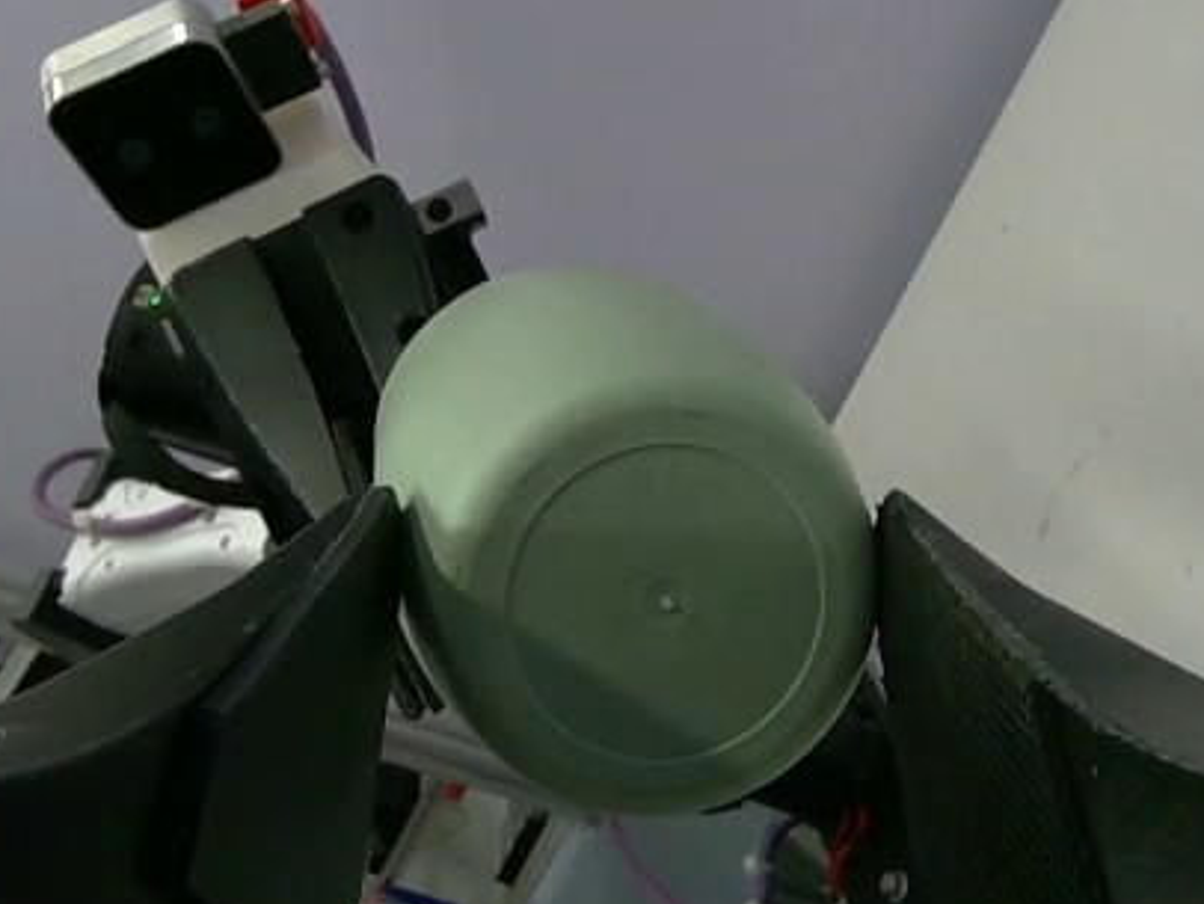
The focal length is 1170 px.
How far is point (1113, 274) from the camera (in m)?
0.580
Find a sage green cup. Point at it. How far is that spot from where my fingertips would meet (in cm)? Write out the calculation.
Where the fingertips would meet: pixel (635, 488), depth ≈ 14.9 cm
Sage green cup: pixel (639, 597), depth ≈ 12.7 cm
Forward = object depth − fingertip depth = 12.7 − 14.9 = -2.2 cm
Right of the fingertips ≈ 0.1 cm
Down from the fingertips ≈ 0.9 cm
Straight-line distance = √(forward² + right² + down²) = √((-2.2)² + 0.1² + 0.9²) = 2.4 cm
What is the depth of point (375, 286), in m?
0.250
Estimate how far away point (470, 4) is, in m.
0.737
